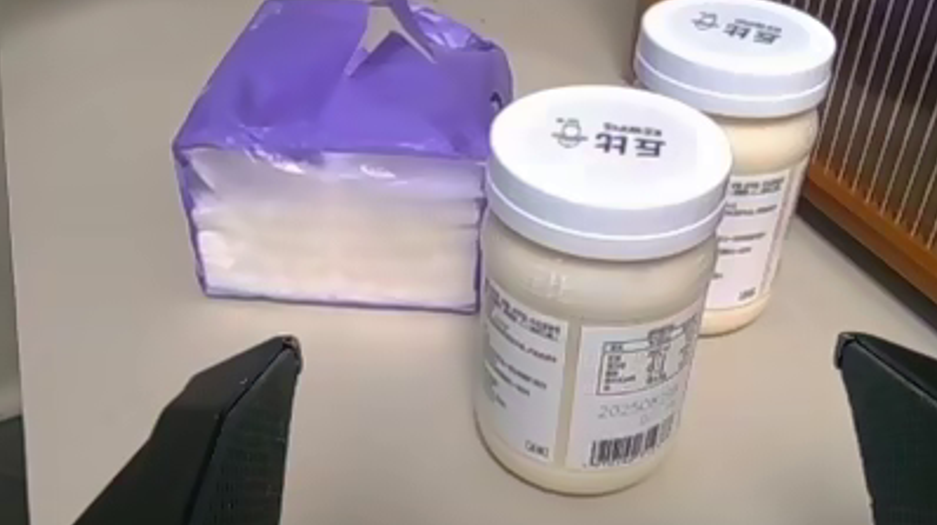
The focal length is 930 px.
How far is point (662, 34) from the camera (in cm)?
25.6
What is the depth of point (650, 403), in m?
0.226
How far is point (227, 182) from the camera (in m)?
0.272
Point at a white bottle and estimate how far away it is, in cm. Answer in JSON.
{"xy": [606, 175], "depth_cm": 20.1}
